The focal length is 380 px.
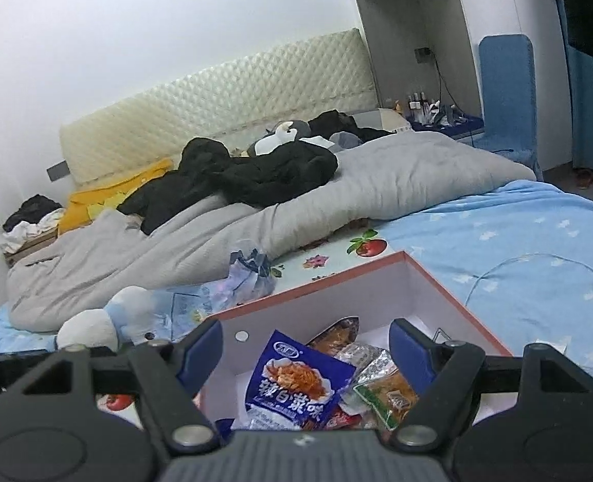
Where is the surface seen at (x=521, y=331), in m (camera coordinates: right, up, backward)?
(0.317, -0.129, -0.463)

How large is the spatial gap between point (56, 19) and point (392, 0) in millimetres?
1997

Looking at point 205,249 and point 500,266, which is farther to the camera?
point 205,249

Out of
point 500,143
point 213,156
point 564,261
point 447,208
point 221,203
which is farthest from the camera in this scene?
point 500,143

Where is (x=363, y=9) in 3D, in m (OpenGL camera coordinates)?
(0.368, 1.298, -1.841)

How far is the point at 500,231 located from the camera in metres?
0.70

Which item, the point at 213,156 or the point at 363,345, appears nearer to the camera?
the point at 363,345

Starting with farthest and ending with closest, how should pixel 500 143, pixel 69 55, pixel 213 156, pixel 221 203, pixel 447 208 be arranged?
1. pixel 69 55
2. pixel 500 143
3. pixel 213 156
4. pixel 221 203
5. pixel 447 208

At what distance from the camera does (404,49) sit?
6.405ft

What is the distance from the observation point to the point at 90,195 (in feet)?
6.09

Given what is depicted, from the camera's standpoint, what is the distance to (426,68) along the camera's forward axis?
78.46 inches

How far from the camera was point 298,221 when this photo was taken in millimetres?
865

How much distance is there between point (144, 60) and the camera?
1.86m

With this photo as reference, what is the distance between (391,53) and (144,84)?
1.42 metres

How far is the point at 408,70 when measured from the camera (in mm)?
2000

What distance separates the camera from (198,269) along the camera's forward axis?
819 millimetres

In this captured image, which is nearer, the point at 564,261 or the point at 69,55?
the point at 564,261

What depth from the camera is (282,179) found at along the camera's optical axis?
1002 millimetres

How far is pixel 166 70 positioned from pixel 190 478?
2218 mm

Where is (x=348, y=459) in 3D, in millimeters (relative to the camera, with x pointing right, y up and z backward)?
(8, -33, -51)

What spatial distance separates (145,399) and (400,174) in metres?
0.91

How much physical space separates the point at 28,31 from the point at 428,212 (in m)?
2.44

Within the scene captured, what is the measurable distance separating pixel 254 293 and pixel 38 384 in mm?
645
